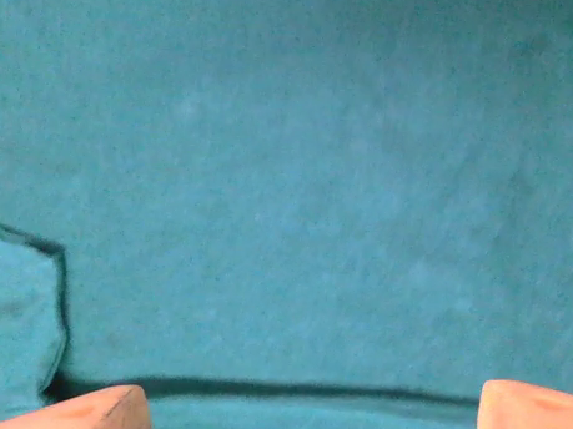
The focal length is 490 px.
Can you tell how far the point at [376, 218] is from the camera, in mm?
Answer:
221 mm
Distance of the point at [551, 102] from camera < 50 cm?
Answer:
yes
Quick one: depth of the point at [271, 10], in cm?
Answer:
22.3 cm
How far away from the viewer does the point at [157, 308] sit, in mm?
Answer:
268 mm
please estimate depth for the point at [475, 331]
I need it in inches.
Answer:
8.4 in
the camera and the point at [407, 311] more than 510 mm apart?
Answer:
no
